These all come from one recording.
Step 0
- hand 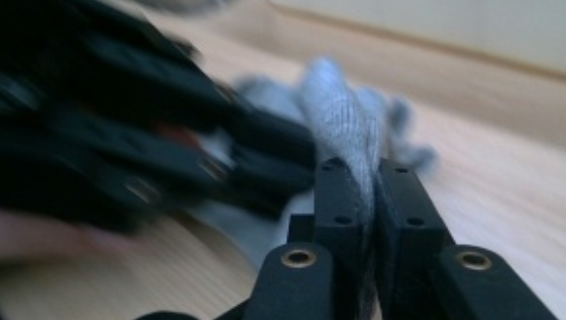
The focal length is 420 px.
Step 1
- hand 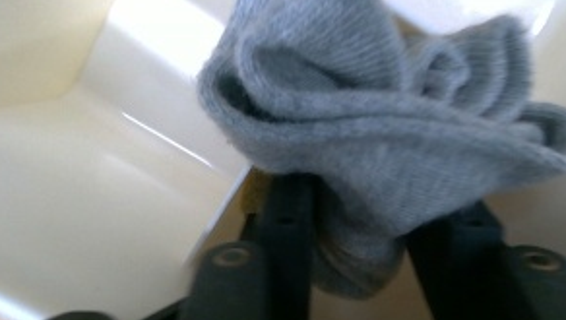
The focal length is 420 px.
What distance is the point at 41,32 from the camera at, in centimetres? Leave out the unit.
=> 10.3
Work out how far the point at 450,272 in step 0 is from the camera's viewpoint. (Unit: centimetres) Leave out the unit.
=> 6.5
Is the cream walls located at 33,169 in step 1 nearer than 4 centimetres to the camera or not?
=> No
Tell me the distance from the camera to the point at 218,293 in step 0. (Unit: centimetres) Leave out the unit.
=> 15.5
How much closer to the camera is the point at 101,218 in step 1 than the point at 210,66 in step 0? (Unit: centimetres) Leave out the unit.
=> 18.0
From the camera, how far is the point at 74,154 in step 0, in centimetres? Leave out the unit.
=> 11.4
